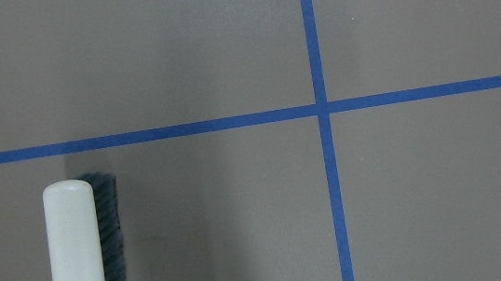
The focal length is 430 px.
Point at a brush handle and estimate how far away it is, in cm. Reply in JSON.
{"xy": [69, 203], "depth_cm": 32.0}
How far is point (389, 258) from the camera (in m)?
0.371
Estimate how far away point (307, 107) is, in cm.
37.5
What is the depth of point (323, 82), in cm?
37.5
